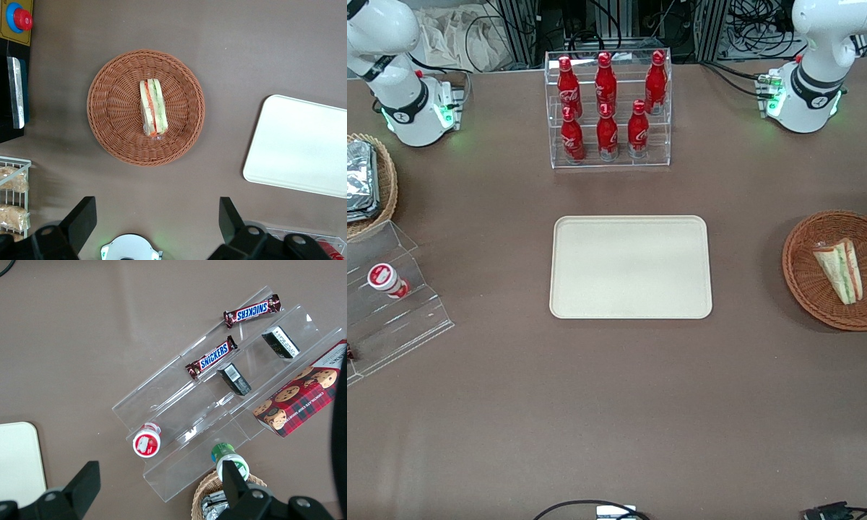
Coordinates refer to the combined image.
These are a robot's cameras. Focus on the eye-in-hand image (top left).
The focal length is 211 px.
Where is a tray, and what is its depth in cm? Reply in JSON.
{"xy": [299, 143], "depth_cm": 61.7}
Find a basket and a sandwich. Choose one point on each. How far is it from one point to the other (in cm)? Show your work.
Basket: at (108, 108), depth ≈ 57.1 cm
Sandwich: at (153, 105), depth ≈ 49.8 cm
Offset in the image plane ≈ 13.0 cm
Depth offset = 57.1 - 49.8 = 7.3 cm
Total distance = √(offset in the image plane² + depth offset²) = √(13.0² + 7.3²) = 14.9 cm
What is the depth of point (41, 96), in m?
0.56
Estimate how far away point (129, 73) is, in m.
0.55
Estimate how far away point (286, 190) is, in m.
0.66
